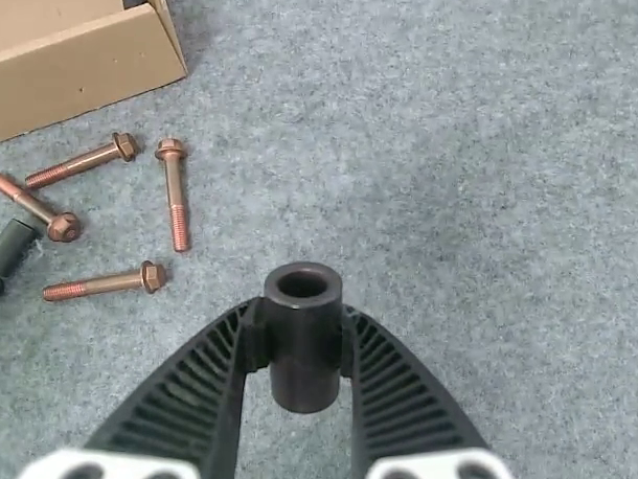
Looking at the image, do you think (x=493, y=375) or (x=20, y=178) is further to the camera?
(x=20, y=178)

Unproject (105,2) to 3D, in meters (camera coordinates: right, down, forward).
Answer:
(-0.161, -0.178, 0.358)

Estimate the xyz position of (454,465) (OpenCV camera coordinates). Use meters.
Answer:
(0.021, 0.036, 0.074)

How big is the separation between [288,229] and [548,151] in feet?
0.607

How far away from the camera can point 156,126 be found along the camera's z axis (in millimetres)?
330

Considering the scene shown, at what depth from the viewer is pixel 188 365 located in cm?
10.1

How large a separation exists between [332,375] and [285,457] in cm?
16.7

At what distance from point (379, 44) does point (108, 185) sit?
8.46 inches

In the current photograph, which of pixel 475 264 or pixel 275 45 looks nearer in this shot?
pixel 475 264

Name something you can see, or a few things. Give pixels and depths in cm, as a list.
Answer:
- bolts (174, 194): 30.6 cm
- upright black sleeve (302, 342): 12.0 cm

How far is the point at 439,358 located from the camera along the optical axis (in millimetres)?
285

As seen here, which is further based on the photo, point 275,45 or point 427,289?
point 275,45

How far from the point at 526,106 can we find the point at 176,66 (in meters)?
0.243

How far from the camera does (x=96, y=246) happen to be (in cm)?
30.7

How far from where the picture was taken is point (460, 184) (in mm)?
314

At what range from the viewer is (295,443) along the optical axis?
27.3 centimetres

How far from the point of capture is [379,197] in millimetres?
313

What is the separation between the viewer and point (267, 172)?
1.047ft
